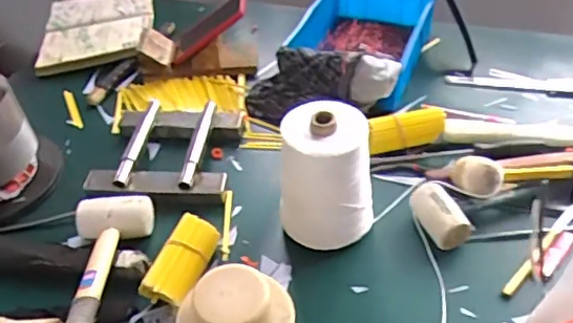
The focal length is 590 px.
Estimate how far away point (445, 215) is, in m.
0.71
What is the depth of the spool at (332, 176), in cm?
69.9
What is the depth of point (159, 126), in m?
0.83
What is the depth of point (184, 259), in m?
0.68
